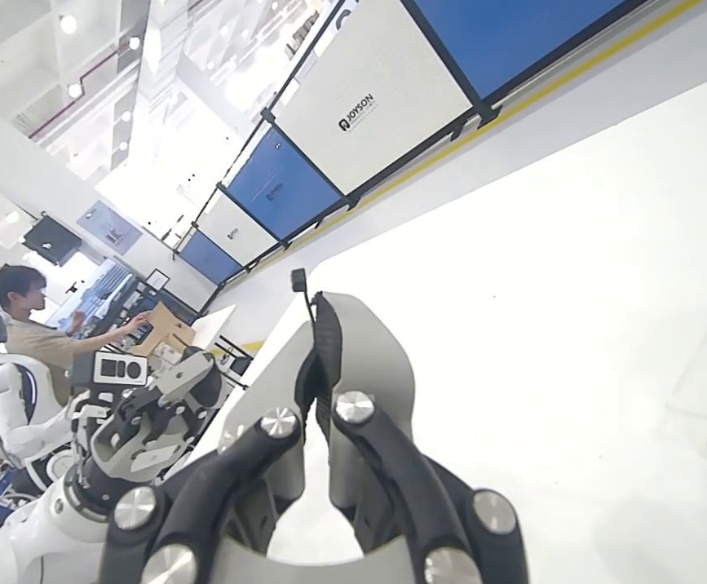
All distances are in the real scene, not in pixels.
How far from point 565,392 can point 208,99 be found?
7.512m

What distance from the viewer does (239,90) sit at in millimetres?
6581

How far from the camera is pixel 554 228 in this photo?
387 millimetres

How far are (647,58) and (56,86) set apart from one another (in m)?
7.248

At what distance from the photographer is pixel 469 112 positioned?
100.60 inches

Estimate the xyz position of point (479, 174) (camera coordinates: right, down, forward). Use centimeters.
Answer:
(66.8, -61.4, 208.1)

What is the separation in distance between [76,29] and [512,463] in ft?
24.698

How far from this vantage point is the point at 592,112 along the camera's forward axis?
66.73 inches

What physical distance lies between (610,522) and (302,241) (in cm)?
399.1

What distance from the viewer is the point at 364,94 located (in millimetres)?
2713

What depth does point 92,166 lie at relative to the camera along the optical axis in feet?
20.044

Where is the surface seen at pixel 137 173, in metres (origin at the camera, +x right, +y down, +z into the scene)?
(-3.775, -2.075, 6.353)

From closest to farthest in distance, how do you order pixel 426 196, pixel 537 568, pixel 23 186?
pixel 537 568 < pixel 426 196 < pixel 23 186

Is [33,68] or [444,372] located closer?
[444,372]

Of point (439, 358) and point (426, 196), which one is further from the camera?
point (426, 196)

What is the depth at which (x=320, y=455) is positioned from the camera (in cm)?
40.3

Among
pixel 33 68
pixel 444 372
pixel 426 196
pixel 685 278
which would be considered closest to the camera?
pixel 685 278

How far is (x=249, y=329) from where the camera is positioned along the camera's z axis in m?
3.551

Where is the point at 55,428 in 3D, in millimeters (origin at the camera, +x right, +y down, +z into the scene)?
(-1117, 514, 1247)

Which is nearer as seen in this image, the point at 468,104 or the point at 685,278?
the point at 685,278

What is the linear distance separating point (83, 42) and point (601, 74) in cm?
689.0

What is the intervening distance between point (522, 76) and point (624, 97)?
820mm

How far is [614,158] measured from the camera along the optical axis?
393 mm
